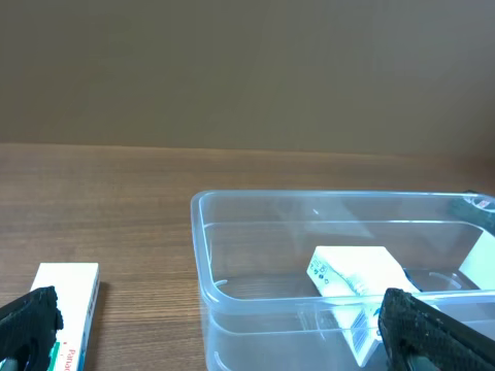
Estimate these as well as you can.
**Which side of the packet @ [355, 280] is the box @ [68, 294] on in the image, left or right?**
left

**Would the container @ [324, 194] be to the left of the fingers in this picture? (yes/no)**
no

